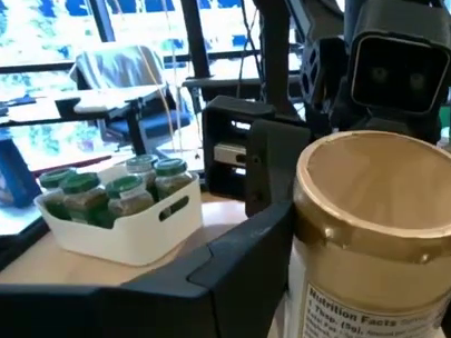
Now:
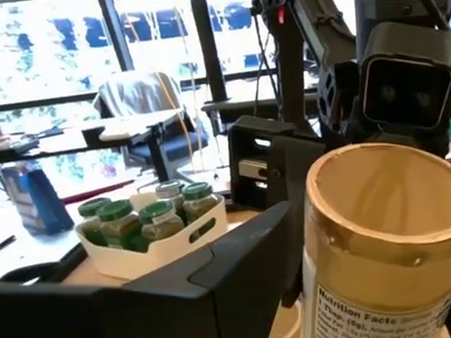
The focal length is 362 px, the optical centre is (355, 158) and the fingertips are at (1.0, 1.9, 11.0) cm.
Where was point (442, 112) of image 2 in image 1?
[436, 97]
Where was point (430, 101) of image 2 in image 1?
[423, 85]
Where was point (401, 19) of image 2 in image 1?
out of view
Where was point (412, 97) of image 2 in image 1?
[405, 80]
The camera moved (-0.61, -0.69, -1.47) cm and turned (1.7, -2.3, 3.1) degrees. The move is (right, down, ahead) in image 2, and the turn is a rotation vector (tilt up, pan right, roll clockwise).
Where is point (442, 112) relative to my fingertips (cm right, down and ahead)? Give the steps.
Same point in image 1: (436, 97)
Lens distortion: small
With the camera's turn undone = (436, 97) rotated by (-1.7, 2.3, -3.1) degrees = (448, 103)
Parallax in y = 103 - 112 = -9 px, too small to triangulate
Depth ~ 19.2 cm
Right of the camera = (x - centre x) * depth / focal length = (442 - 355) * 19.2 / 362 = 4.6 cm
Down from the camera = (y - centre y) * depth / focal length = (112 - 158) * 19.2 / 362 = -2.4 cm
Offset = (right, down, depth) - fingertips = (4.6, -2.4, 19.2) - (1.0, 1.9, 11.0) = (3.6, -4.3, 8.2) cm
Between the fingers? no
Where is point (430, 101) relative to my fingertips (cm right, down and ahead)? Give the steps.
Same point in image 1: (423, 85)
Lens distortion: small
With the camera's turn undone = (423, 85) rotated by (-1.7, 2.3, -3.1) degrees = (434, 92)
Parallax in y = 92 - 101 = -9 px, too small to triangulate
Depth ~ 18.7 cm
Right of the camera = (x - centre x) * depth / focal length = (430 - 355) * 18.7 / 362 = 3.9 cm
Down from the camera = (y - centre y) * depth / focal length = (101 - 158) * 18.7 / 362 = -2.9 cm
Offset = (right, down, depth) - fingertips = (3.9, -2.9, 18.7) - (1.0, 1.9, 11.0) = (2.9, -4.8, 7.7) cm
Between the fingers? no
